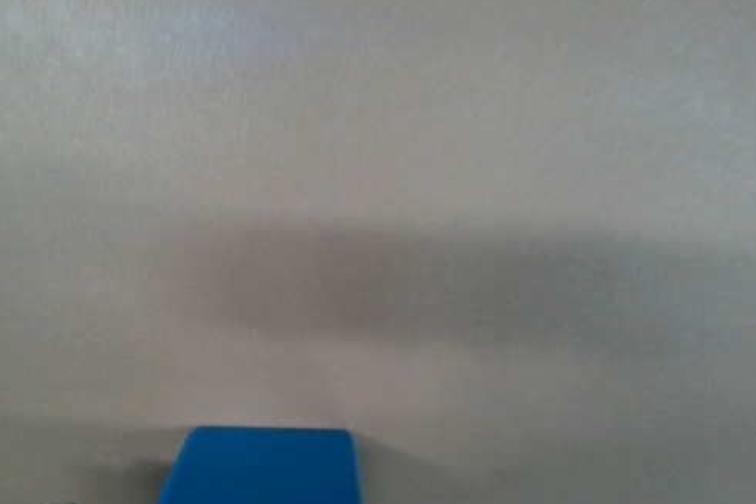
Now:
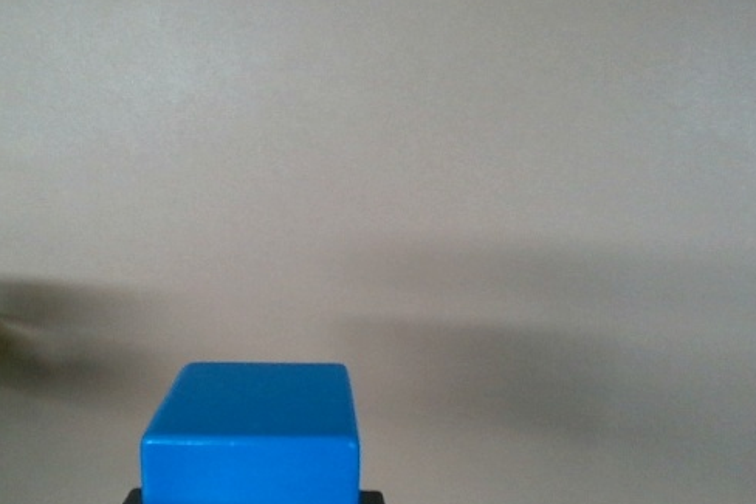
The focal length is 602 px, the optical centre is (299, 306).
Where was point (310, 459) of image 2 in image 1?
moved
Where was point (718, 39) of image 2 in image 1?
out of view
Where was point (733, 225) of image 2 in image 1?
[606, 193]
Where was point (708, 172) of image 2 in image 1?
[556, 65]
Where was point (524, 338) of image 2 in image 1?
[165, 420]
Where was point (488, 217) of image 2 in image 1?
[67, 141]
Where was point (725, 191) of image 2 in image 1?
[592, 112]
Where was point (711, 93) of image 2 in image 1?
out of view
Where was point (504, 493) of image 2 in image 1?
out of view
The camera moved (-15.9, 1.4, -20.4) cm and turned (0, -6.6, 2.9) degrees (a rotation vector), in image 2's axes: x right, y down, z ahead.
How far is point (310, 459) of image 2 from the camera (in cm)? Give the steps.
Same point in image 1: it moved, so can't triangulate
Depth by eye: about 12.8 cm
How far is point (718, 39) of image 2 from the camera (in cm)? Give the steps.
Same point in image 1: out of view, so can't triangulate
Depth by eye: about 32.8 cm
